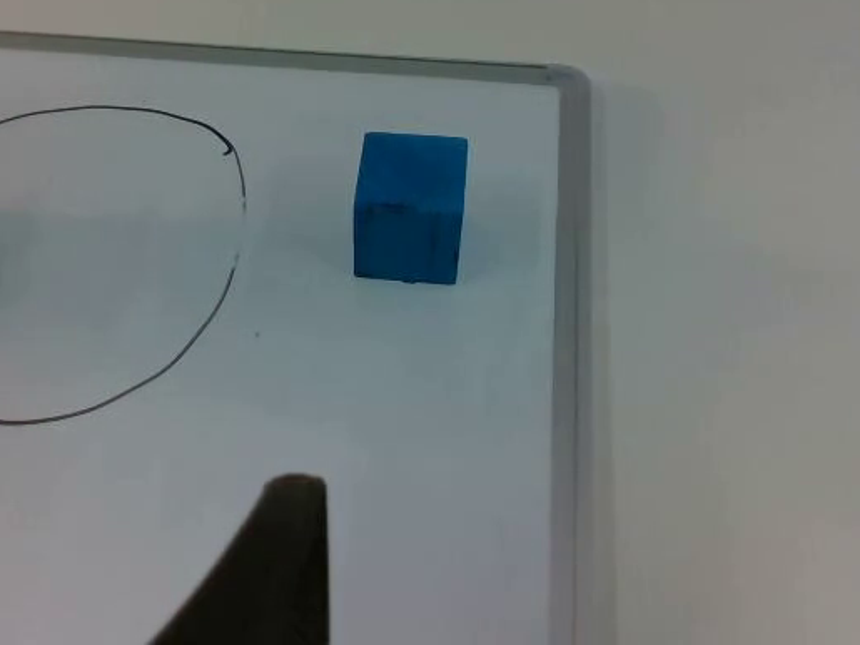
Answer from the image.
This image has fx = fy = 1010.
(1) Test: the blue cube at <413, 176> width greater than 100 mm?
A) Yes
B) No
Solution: B)
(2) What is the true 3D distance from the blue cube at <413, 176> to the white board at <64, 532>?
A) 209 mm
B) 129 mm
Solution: A)
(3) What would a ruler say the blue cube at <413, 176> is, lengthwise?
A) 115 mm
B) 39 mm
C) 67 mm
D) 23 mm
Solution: C)
